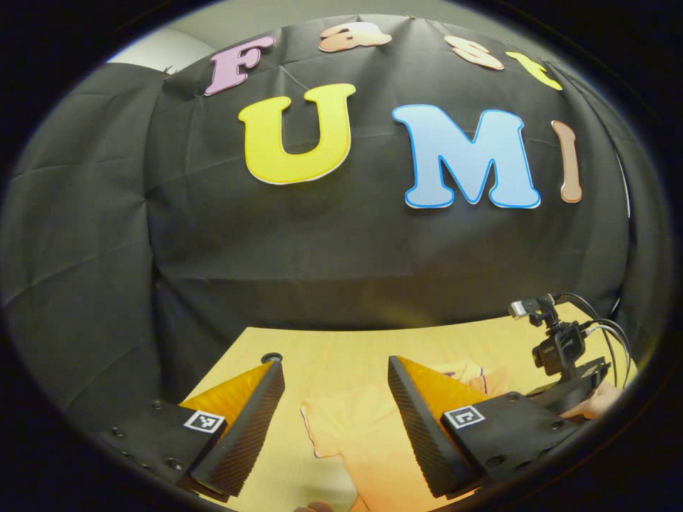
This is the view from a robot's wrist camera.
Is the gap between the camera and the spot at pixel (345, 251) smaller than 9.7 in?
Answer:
No
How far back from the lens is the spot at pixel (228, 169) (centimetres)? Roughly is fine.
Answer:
60 cm or so.
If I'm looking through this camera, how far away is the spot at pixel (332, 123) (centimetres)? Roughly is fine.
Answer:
About 54 cm.
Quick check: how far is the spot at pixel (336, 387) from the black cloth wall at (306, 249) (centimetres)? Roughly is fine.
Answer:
Just about 40 cm.
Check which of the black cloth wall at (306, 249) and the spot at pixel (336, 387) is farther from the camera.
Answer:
The black cloth wall at (306, 249), I'd say.
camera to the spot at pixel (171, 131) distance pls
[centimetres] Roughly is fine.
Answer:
Somewhere near 62 cm.
